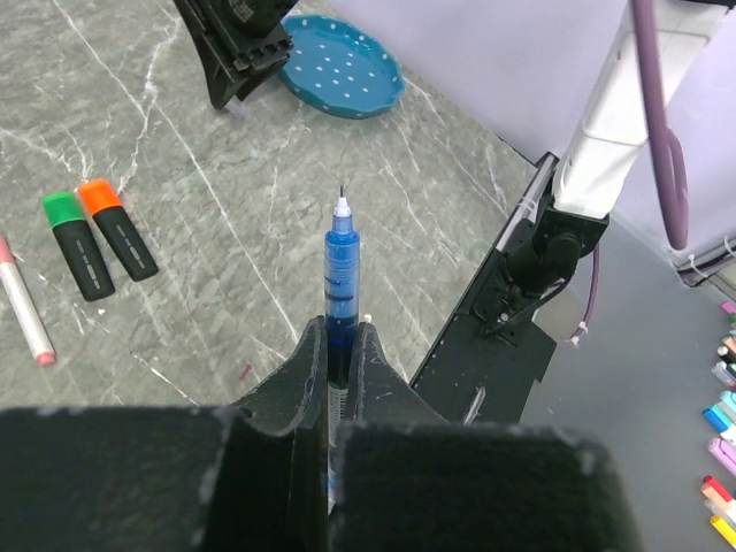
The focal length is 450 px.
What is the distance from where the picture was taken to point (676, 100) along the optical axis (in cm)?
61.6

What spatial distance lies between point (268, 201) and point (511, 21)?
0.47 meters

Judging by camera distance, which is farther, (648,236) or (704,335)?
(648,236)

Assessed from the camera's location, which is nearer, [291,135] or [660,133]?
[660,133]

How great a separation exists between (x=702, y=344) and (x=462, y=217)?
0.41 meters

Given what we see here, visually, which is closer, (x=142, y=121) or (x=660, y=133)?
(x=660, y=133)

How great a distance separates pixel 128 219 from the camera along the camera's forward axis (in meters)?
0.41

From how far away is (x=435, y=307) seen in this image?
1.667 ft

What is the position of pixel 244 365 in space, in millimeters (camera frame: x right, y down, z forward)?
(-108, 77, 399)

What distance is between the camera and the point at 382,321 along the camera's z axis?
474 mm

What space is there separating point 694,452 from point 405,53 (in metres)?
0.72

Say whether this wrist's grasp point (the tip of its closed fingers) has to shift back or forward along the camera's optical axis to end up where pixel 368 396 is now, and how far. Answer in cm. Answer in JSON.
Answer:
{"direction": "back", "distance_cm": 6.3}

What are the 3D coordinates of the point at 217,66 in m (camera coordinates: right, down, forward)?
(-0.153, -0.220, 0.461)

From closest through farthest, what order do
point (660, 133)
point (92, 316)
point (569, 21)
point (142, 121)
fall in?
point (660, 133) < point (92, 316) < point (142, 121) < point (569, 21)

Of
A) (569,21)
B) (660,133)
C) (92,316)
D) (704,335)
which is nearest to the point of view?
(660,133)

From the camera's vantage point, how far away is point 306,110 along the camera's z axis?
0.59 metres

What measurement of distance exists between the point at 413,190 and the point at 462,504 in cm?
57.7

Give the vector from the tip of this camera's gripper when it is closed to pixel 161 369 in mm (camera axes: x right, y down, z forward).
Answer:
(-164, 58, 223)

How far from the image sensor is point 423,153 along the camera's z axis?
2.077ft

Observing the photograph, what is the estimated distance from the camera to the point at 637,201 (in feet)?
2.39

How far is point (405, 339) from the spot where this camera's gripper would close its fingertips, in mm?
331

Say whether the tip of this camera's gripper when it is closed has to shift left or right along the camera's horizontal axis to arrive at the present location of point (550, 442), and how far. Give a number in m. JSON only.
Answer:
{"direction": "right", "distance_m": 0.019}

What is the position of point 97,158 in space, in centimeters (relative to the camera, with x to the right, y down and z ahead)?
(-26.8, -12.0, 44.4)

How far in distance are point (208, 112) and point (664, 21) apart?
0.45 metres

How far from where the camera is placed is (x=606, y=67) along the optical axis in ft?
1.16

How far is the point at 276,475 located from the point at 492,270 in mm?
538

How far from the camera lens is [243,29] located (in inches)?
16.78
